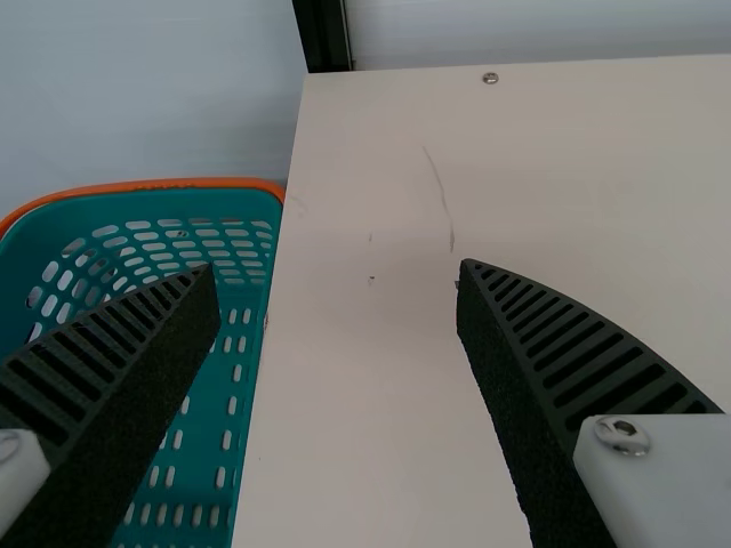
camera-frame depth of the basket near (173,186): 43.4 centimetres
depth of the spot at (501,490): 24.1 centimetres
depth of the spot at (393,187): 34.2 centimetres
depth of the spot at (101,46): 45.1 centimetres
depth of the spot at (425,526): 23.5 centimetres
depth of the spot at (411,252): 31.4 centimetres
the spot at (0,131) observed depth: 55.8 centimetres
